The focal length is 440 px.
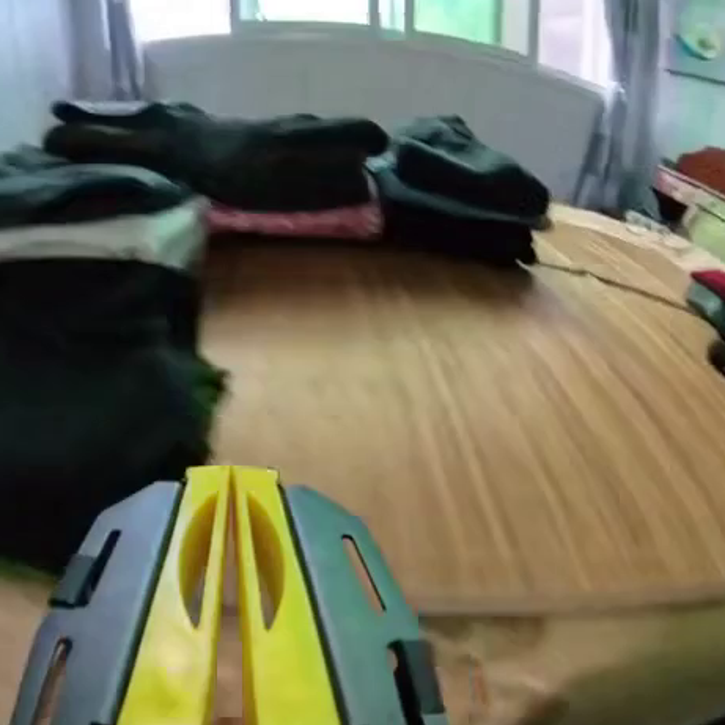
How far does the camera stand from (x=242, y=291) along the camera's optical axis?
2.649ft

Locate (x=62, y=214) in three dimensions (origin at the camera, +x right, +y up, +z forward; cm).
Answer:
(-36.0, 21.4, 47.3)

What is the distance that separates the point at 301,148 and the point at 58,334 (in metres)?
0.722

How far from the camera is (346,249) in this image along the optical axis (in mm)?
1079

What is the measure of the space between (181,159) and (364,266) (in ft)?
1.478

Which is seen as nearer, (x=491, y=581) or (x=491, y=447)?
(x=491, y=581)

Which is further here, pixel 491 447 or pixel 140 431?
pixel 491 447

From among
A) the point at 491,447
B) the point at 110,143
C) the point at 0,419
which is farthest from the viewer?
the point at 110,143

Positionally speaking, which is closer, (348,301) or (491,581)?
(491,581)

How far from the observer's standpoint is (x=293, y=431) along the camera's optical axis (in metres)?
0.486

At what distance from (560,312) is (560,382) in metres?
0.339

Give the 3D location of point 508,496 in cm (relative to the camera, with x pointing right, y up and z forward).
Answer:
(16.2, -13.2, 45.9)

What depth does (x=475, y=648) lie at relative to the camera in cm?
33.1

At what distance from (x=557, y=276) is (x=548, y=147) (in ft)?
8.440

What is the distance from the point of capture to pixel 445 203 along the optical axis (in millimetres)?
1019

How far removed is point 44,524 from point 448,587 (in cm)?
34.9

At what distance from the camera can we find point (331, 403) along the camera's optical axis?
1.789ft

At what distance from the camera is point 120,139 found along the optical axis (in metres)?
0.784

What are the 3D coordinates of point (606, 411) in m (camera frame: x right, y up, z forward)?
(0.382, -0.053, 0.657)

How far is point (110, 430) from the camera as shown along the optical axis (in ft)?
1.062

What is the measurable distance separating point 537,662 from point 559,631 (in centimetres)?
3.5

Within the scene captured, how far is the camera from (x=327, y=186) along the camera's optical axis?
991mm

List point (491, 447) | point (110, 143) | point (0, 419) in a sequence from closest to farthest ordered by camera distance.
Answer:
point (0, 419)
point (491, 447)
point (110, 143)
